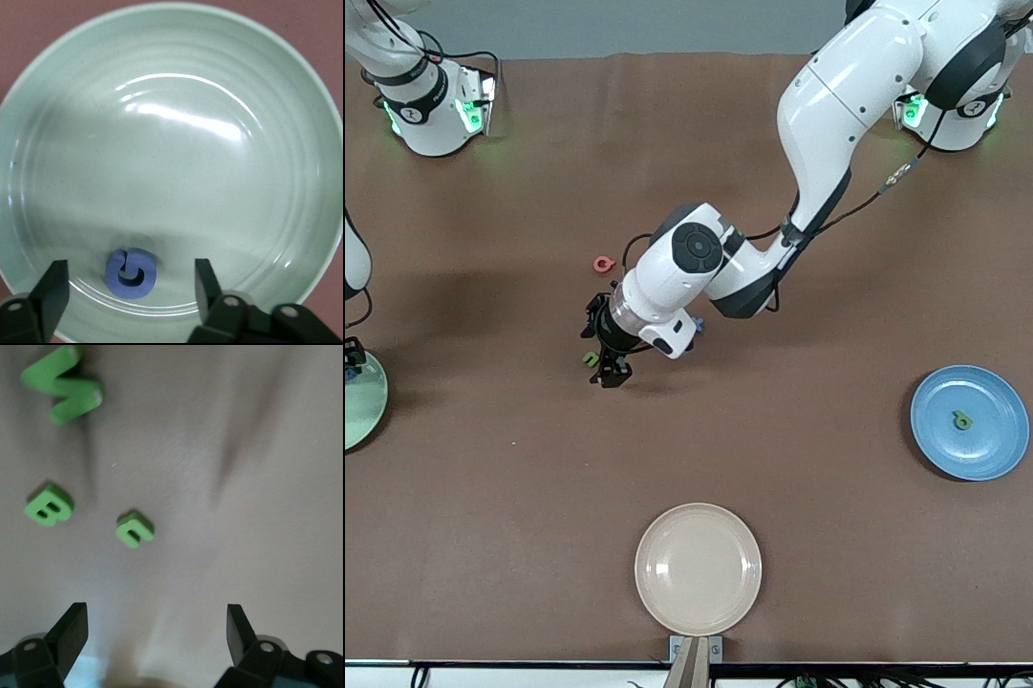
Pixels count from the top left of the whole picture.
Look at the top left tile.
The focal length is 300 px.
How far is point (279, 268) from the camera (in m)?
0.185
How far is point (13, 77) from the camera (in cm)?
16.4
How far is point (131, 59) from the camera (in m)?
0.160
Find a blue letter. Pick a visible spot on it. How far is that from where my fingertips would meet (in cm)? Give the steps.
Where the fingertips would meet: at (131, 271), depth ~ 16.4 cm
Blue letter: at (130, 270), depth ~ 17.8 cm
Ahead = object depth - fingertip depth = 17.8 - 16.4 = 1.4 cm
Right of the fingertips ~ -0.1 cm
Down from the fingertips ~ 0.5 cm
Total distance = sqrt(ahead**2 + right**2 + down**2) = sqrt(1.4**2 + (-0.1)**2 + 0.5**2) = 1.5 cm
